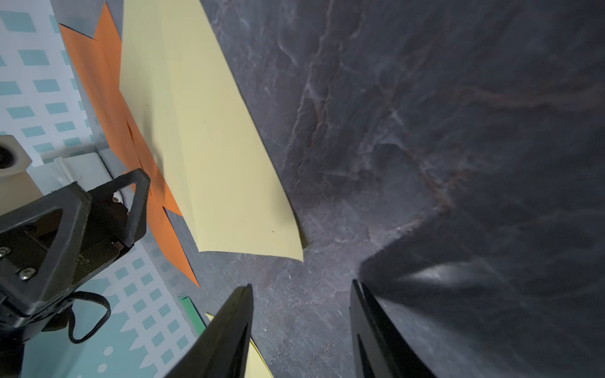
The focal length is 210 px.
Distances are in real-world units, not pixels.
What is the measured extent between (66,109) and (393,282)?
696 millimetres

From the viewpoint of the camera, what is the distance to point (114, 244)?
0.223 m

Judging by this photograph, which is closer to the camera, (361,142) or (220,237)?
(361,142)

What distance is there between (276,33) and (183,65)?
8.1 centimetres

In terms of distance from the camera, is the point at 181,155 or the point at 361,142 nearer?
the point at 361,142

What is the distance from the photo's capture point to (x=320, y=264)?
11.2 cm

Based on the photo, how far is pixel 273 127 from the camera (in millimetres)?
99

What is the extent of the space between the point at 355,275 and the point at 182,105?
0.150m

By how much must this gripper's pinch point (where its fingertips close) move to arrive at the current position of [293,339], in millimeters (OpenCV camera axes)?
(-4, 68, 77)

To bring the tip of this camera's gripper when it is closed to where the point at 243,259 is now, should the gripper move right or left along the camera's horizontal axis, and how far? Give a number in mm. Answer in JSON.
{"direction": "left", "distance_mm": 47}

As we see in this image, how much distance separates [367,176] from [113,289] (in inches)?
37.48

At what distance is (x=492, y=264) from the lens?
0.061 m

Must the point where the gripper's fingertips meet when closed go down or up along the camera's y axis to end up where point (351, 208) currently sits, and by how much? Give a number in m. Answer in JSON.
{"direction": "up", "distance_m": 0.041}

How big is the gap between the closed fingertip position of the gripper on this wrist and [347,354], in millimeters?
64

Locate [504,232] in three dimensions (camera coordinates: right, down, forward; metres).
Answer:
(0.055, 0.012, 0.056)

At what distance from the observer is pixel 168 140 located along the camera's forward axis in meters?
0.194

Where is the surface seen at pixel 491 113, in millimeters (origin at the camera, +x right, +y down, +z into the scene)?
(46, -15, 50)

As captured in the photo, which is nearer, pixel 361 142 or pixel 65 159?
pixel 361 142

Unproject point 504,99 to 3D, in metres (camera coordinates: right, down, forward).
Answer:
(0.047, -0.018, 0.047)

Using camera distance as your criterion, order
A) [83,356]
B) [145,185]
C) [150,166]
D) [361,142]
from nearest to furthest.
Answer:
1. [361,142]
2. [145,185]
3. [150,166]
4. [83,356]

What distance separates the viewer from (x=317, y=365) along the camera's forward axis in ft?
0.530

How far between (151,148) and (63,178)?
496mm

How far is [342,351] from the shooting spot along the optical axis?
0.427ft

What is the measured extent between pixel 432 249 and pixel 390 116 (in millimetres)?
44

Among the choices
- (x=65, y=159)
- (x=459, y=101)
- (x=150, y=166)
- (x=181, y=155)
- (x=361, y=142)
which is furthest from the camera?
(x=65, y=159)

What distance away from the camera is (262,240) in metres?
0.145

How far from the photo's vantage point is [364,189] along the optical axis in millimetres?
79
